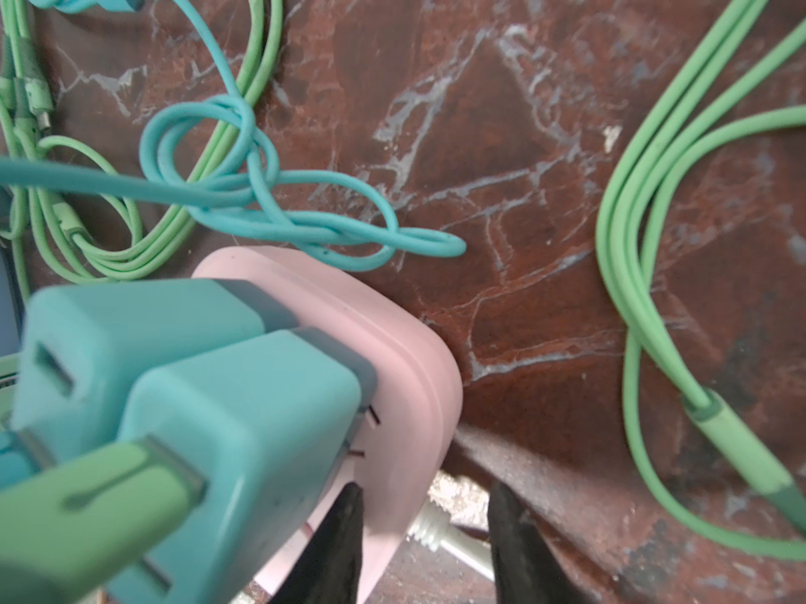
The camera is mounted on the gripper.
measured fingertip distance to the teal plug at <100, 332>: 8.0 cm
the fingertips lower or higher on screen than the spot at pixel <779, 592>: higher
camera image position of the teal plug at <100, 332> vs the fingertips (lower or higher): higher
